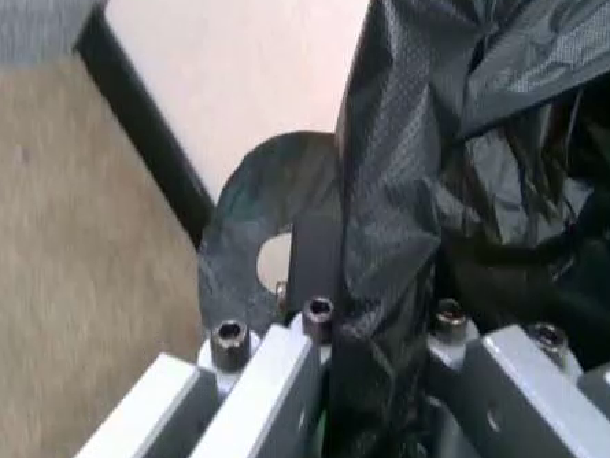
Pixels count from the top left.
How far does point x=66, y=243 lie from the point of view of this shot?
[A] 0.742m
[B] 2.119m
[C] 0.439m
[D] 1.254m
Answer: C
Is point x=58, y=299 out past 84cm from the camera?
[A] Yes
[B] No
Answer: B
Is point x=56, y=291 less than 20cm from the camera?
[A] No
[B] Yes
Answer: A
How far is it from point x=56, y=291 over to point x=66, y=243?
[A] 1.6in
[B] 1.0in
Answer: A
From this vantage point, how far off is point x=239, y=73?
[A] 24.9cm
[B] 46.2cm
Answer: B
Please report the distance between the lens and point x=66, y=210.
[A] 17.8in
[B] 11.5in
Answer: A
